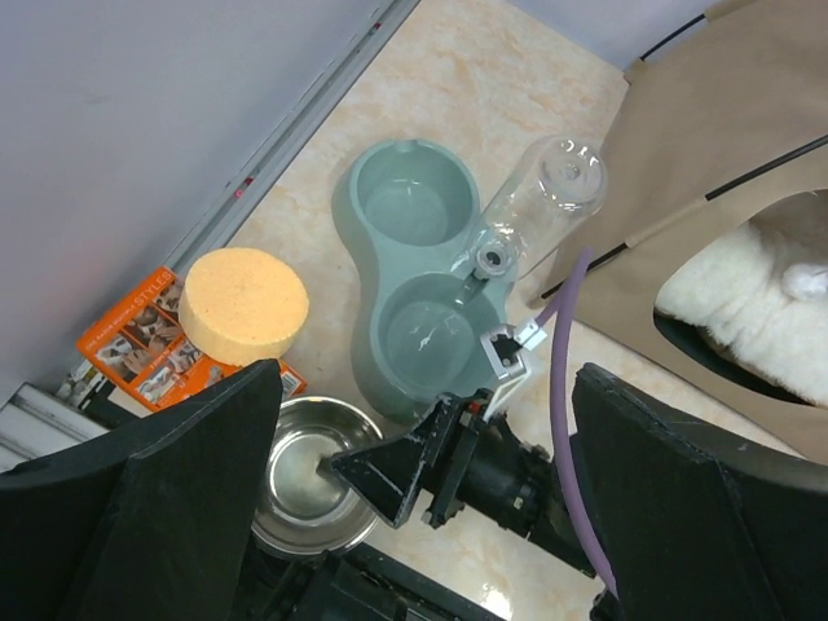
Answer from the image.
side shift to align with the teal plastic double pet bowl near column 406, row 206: left: 2 centimeters
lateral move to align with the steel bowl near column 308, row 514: left: 10 centimeters
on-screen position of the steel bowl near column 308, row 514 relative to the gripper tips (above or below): below
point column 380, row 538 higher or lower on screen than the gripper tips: lower
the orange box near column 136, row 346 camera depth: 44 centimeters
